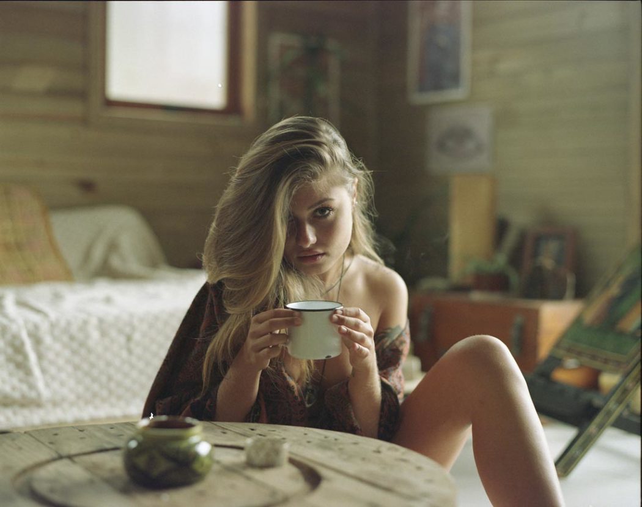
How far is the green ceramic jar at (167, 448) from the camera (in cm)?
92.5
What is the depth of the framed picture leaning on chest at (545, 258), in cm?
372.9
